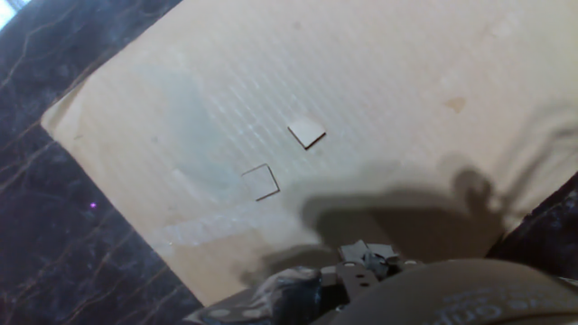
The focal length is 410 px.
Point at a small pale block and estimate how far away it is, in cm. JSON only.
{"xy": [257, 177], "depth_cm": 29.8}
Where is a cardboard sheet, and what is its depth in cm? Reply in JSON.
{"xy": [434, 81], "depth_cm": 30.9}
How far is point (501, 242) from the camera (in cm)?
31.8
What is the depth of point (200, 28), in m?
0.30
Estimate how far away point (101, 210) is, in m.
0.31
